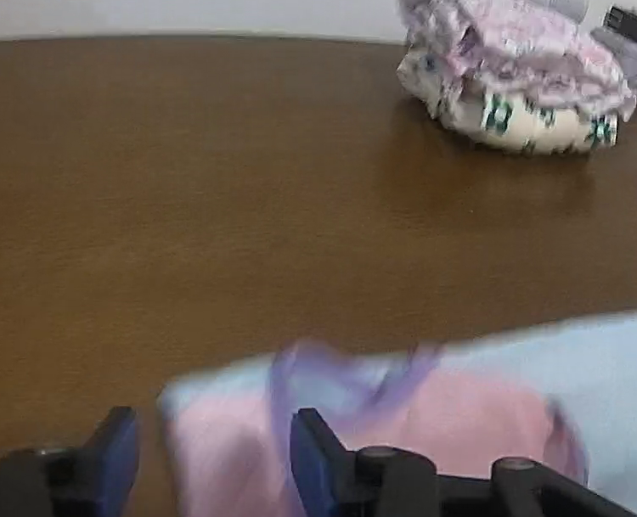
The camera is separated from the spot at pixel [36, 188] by 13.0 in.
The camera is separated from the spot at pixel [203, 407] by 9.0 in.
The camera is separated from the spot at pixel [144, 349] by 10.0 in.
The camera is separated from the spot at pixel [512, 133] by 17.6 in.
